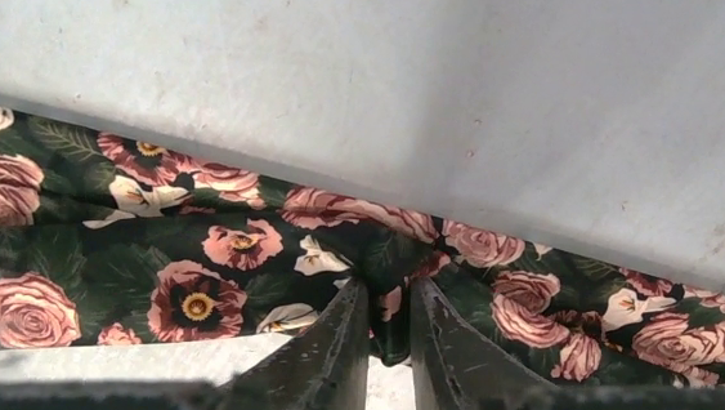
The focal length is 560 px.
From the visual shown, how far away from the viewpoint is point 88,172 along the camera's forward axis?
0.134 m

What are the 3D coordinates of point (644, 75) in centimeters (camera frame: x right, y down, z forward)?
(6.8, -3.1, 13.2)

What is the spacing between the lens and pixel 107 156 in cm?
13.2

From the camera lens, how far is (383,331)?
0.147 m

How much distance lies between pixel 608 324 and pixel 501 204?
0.051 meters

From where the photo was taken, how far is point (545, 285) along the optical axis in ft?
0.491

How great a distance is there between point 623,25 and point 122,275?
13.2 centimetres

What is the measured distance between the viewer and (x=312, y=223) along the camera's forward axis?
0.451ft

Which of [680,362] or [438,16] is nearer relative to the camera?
[438,16]

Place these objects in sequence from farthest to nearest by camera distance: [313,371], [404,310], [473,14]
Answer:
[404,310] → [473,14] → [313,371]

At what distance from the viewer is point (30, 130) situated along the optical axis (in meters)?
0.129

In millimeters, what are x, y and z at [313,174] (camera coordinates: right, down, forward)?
(-12, -7, 140)

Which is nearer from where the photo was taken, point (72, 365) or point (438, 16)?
point (438, 16)

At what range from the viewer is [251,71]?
0.129m

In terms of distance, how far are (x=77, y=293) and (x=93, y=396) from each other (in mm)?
111

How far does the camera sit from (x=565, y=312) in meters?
0.155

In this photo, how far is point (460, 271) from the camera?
0.481ft

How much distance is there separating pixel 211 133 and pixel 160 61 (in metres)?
0.019

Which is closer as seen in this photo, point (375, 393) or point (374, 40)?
point (374, 40)

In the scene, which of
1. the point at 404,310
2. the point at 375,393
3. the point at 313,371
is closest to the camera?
the point at 313,371

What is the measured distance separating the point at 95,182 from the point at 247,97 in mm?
42

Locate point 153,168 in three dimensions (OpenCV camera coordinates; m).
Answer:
(-0.049, -0.009, 0.133)

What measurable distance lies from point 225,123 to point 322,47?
0.029 metres
